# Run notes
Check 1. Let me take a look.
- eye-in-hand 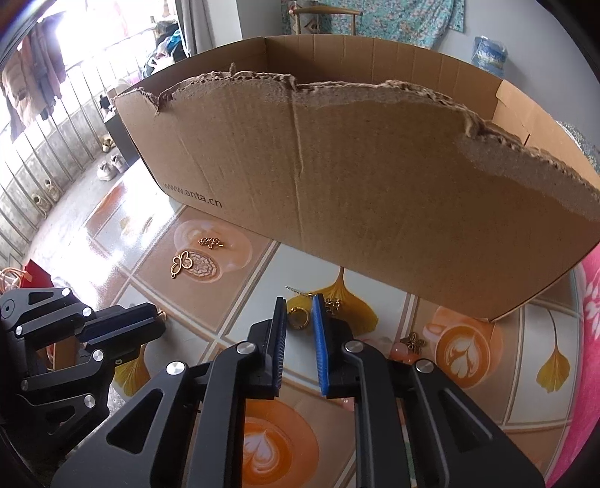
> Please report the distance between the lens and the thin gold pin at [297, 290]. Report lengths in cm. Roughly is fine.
14 cm
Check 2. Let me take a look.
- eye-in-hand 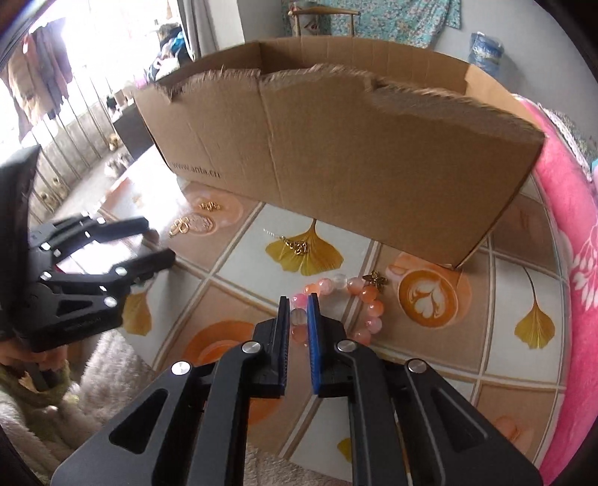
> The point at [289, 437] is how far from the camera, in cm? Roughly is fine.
9 cm
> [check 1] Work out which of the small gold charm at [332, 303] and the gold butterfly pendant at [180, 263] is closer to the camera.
the small gold charm
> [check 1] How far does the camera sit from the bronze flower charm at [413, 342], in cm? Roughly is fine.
11 cm
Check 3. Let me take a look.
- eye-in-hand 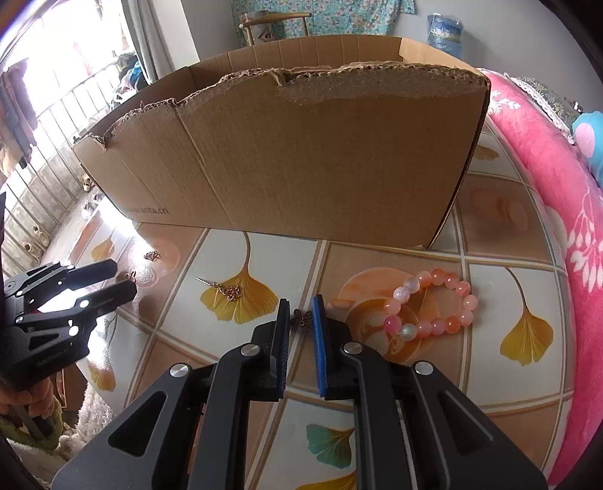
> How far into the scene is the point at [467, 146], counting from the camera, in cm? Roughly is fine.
7 cm
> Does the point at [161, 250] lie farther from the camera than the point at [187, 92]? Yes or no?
no
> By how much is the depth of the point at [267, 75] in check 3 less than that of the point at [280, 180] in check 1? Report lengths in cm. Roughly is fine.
4 cm
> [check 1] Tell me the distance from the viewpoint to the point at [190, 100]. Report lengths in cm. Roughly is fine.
8 cm
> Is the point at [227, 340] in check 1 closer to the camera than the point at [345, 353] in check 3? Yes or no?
no
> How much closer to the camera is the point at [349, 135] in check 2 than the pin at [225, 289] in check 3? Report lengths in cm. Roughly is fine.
5 cm
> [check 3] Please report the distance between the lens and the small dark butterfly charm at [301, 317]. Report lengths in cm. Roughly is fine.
13 cm
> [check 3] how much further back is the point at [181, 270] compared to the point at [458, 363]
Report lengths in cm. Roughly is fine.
7 cm
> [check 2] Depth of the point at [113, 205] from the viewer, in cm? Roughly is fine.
22 cm
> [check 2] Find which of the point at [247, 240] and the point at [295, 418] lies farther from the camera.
the point at [247, 240]
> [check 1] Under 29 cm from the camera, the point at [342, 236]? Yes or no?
yes
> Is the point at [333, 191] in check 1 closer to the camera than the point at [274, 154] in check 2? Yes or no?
yes
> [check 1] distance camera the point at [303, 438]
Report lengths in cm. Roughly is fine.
9 cm
